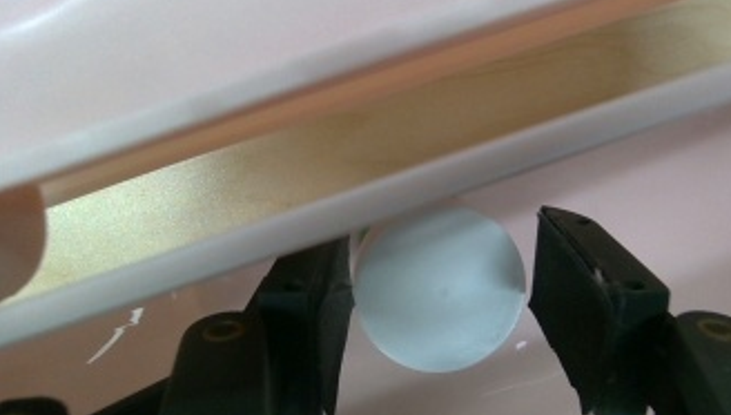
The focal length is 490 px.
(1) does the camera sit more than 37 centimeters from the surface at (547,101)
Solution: No
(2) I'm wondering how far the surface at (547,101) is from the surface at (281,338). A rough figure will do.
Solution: ~13 centimeters
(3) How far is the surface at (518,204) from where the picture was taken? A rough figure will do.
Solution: ~16 centimeters
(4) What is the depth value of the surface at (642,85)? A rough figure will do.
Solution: ~16 centimeters
